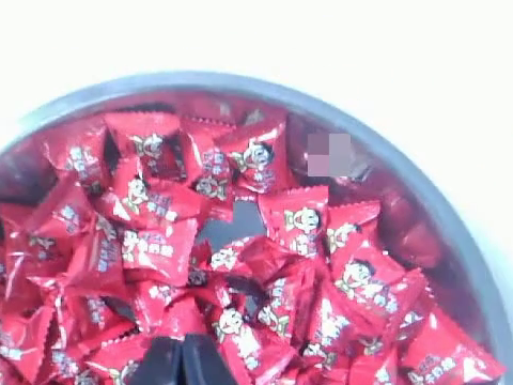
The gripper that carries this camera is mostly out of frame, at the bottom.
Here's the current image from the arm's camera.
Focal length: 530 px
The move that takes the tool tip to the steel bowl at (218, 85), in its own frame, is 0.015 metres to the right, 0.053 metres up and 0.114 metres forward.
